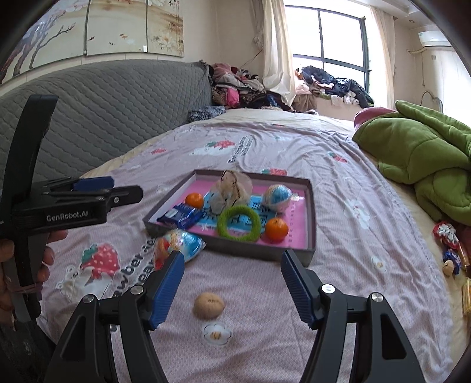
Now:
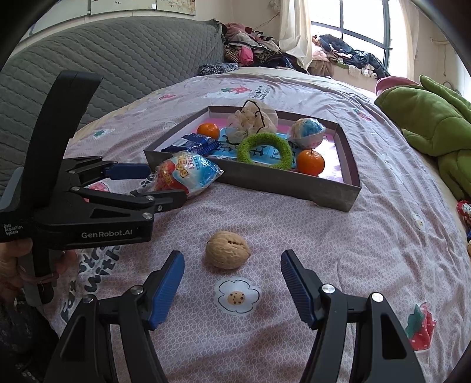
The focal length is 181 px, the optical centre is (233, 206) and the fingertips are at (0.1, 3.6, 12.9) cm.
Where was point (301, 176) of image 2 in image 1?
[265, 246]
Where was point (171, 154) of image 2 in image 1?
[165, 229]
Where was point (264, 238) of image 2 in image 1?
[235, 295]
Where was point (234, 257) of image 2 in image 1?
[212, 310]
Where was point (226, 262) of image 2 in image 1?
[207, 313]
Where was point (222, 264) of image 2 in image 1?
[205, 314]
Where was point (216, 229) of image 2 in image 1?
[201, 289]
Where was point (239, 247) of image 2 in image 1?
[216, 303]
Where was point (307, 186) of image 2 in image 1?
[272, 252]
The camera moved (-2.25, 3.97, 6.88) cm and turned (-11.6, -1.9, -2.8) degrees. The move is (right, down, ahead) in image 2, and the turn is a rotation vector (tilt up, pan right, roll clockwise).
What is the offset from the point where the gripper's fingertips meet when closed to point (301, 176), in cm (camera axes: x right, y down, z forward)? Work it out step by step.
Match in image 1: (265, 246)
Lens distortion: too large to triangulate
Estimated depth ≈ 18.3 cm
Right of the camera ≈ 7.2 cm
Down from the camera ≈ -3.2 cm
From the fingertips = (right, down, depth) - fingertips = (7.2, -3.2, 18.3) - (0.1, 3.6, 12.9) = (7.1, -6.8, 5.4) cm
Is that point where the fingertips would close? no
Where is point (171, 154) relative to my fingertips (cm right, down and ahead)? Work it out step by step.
Match in image 1: (165, 229)
Lens distortion: too large to triangulate
Estimated depth ≈ 22.8 cm
Right of the camera ≈ -8.5 cm
Down from the camera ≈ -7.0 cm
From the fingertips = (right, down, depth) - fingertips = (-8.5, -7.0, 22.8) - (0.1, 3.6, 12.9) = (-8.6, -10.6, 9.9) cm
Is that point where the fingertips would close? no
